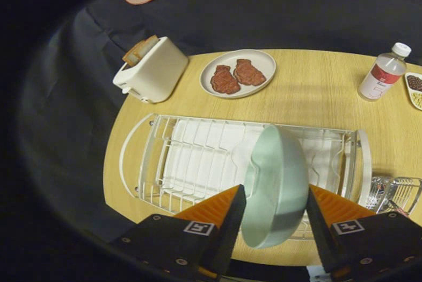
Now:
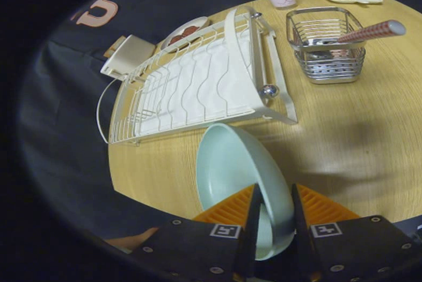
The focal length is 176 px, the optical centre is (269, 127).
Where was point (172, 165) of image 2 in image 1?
hidden
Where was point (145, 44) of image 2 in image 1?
[177, 57]
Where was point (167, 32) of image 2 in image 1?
[209, 46]
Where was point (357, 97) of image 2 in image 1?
hidden
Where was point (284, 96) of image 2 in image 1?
hidden
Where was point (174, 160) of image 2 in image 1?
hidden
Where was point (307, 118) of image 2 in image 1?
hidden
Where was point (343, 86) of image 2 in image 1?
hidden
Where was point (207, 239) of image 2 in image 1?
on the gripper
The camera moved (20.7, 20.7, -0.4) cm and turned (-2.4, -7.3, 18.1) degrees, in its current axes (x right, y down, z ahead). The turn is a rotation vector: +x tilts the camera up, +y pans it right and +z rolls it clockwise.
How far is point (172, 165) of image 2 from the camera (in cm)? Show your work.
In image 1: hidden, so can't triangulate
Depth by eye ≈ 31.0 cm
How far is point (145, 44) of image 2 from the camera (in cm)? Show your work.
In image 1: (177, 57)
Lens distortion: too large to triangulate
Depth by eye ≈ 48.4 cm
